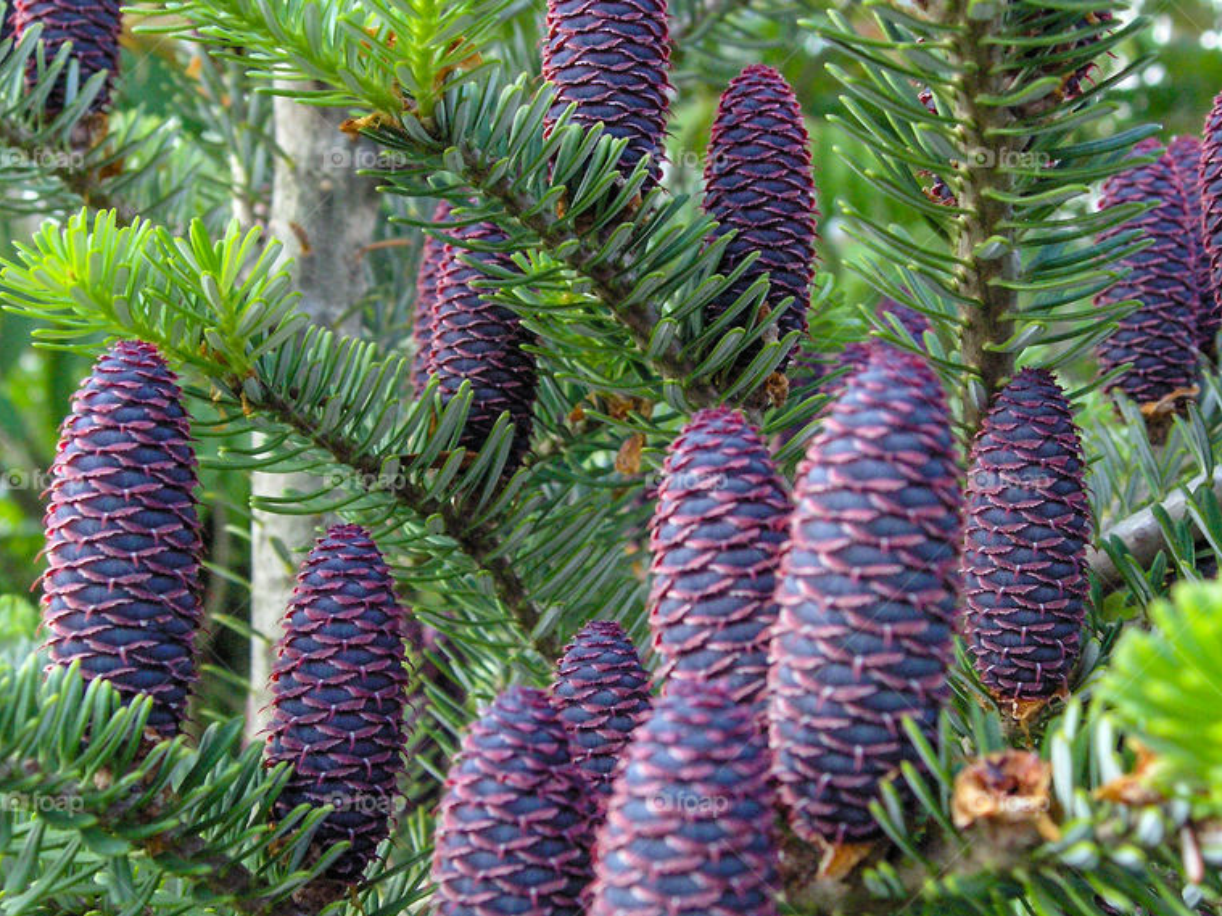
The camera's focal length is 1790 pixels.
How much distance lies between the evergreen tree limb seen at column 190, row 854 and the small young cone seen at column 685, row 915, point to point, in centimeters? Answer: The distance is about 9.5 centimeters.
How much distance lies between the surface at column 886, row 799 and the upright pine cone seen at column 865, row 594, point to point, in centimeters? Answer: The distance is about 2.7 centimeters.
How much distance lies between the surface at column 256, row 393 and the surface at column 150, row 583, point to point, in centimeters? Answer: The distance is about 5.9 centimeters.
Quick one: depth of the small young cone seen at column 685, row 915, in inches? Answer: That's 8.6 inches.
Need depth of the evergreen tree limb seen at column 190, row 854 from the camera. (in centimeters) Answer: 27.6 centimeters, roughly.
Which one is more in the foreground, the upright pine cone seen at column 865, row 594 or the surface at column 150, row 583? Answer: The upright pine cone seen at column 865, row 594, by the look of it.
